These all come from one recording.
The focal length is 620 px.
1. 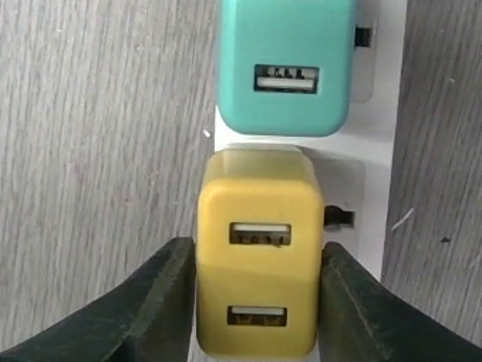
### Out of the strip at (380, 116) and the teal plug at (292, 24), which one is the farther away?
strip

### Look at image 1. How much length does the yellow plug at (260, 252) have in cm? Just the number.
4.5

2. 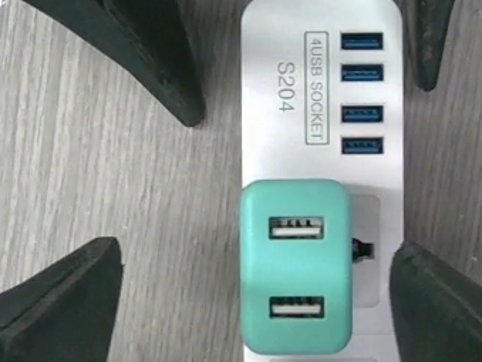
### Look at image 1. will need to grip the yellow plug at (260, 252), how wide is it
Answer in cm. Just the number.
2.5

